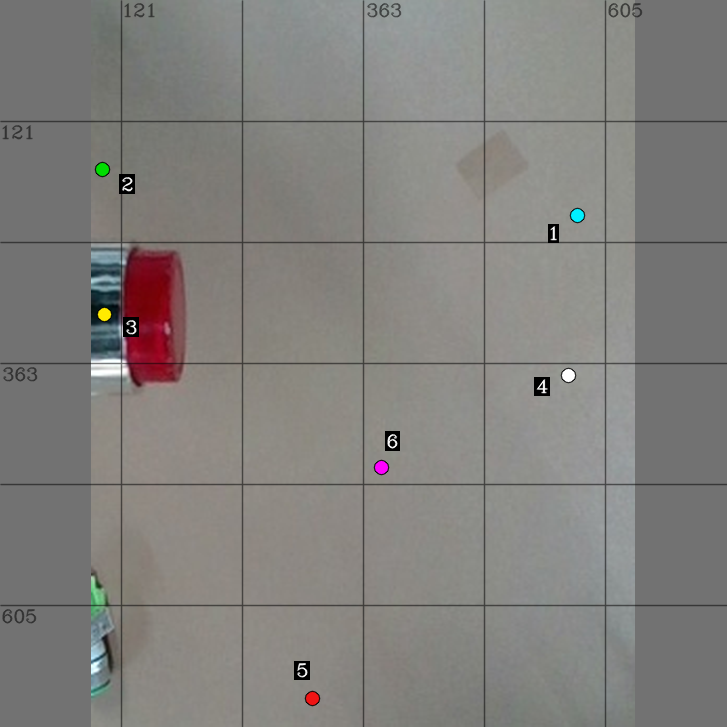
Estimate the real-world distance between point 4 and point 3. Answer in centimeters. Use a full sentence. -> The distance of point 4 from point 3 is about 31.1 cm.
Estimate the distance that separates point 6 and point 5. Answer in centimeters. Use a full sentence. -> The actual distance between point 6 and point 5 is close to 13.5 cm.
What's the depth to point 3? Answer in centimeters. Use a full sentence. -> From where the picture was taken, point 3 is about 13.2 cm away.
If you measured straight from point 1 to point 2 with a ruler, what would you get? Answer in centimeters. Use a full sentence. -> Point 1 and point 2 sit about 26.3 cm from each other.
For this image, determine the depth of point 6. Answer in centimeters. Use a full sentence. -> The estimated depth of point 6 from the camera is 43.0 cm.
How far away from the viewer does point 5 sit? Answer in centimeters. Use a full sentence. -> The image puts point 5 at a depth of 44.2 cm.
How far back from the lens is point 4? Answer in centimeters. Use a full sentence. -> In this image, the depth of point 4 is roughly 40.8 cm.
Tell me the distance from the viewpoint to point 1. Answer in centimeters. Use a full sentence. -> Point 1 sits 40.5 cm from the camera.
